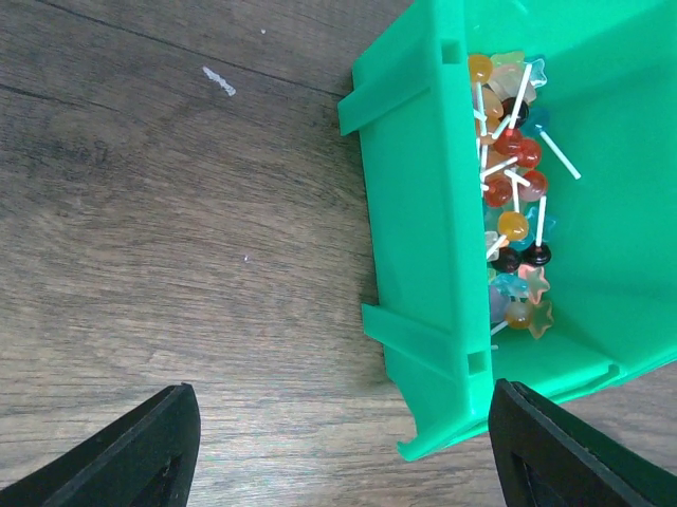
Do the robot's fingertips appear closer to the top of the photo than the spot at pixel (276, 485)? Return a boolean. true
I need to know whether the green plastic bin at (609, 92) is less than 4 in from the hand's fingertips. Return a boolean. false
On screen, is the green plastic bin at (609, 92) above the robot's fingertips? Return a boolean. true
